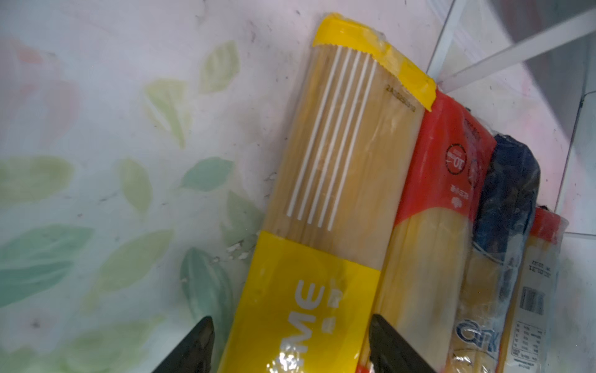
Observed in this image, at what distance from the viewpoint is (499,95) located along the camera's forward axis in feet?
0.71

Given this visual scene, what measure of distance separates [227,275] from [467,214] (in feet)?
0.51

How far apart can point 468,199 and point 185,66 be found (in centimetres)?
18.4

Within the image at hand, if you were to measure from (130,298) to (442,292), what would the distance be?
0.17 meters

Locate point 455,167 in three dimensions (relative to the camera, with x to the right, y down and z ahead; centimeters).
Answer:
(10.5, -1.9, 13.3)

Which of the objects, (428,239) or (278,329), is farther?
(428,239)

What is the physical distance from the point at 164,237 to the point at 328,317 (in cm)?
8.8

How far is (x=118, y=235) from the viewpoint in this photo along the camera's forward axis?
0.314 ft

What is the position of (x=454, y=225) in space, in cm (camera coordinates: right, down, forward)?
(10.4, 1.5, 13.2)

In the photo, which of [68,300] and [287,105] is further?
[287,105]

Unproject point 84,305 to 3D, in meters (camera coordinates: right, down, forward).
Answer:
(-0.091, 0.043, 0.091)

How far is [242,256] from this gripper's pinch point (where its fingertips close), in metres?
0.04

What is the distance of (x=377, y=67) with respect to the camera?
112 mm

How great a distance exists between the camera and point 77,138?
0.09 meters

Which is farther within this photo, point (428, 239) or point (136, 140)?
point (428, 239)

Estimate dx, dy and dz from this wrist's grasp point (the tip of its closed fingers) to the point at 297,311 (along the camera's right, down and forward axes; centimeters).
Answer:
(0.3, -0.2, 0.1)

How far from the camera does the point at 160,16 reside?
100 millimetres

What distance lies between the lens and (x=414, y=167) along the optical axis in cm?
12.5

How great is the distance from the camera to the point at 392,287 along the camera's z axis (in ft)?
0.38

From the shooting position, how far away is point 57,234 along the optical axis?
0.09m

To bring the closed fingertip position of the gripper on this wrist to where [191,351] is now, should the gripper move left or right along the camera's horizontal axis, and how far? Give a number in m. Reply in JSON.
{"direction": "left", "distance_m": 0.035}

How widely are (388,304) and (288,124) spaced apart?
0.369 feet

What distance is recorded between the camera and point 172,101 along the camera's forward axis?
0.337 feet

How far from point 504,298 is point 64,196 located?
0.856 ft

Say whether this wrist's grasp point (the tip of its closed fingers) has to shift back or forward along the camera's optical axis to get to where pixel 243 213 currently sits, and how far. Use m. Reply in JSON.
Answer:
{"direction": "forward", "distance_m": 0.022}
